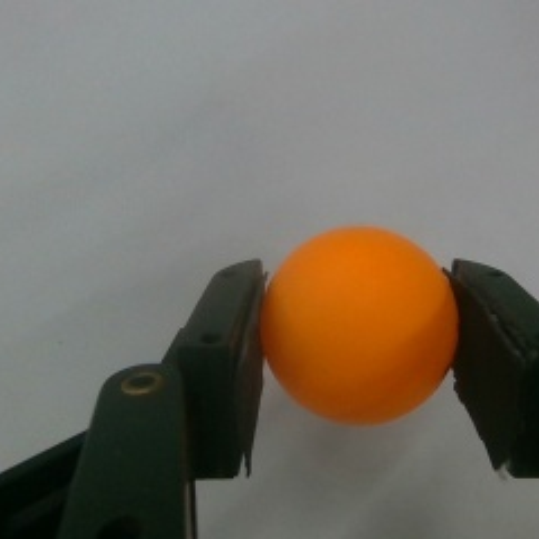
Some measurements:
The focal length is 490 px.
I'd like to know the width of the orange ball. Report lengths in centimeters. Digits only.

3.6

